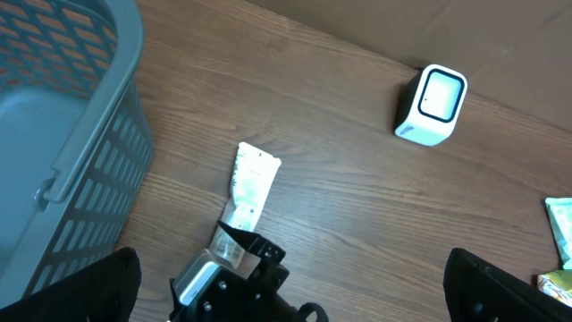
Move the jaws to point at the grey basket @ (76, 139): how far each way (inches)? Return JSON. Positive means left and down. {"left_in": 5.6, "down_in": 0.0}
How far away does the grey basket sit from the point where this was shot (inches)? Return JSON. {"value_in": 7.7}
